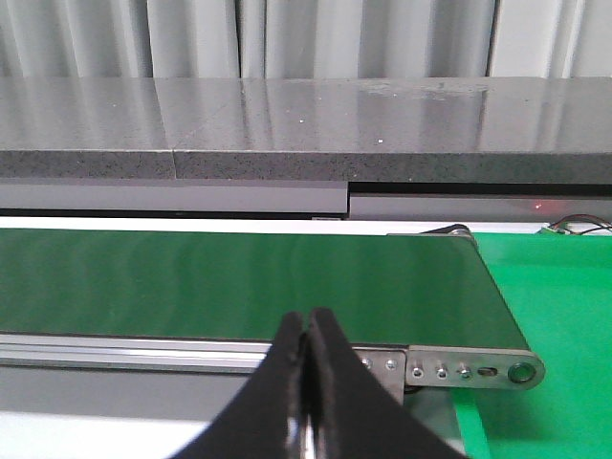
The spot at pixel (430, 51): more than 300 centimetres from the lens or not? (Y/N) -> N.
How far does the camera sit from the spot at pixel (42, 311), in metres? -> Roughly 0.328 metres.
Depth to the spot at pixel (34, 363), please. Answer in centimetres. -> Roughly 31.8 centimetres.
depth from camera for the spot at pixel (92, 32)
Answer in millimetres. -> Roughly 1139 millimetres.
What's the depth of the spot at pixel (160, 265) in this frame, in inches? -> Roughly 15.1 inches.
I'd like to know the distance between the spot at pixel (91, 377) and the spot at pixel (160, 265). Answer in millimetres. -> Roughly 99 millimetres.
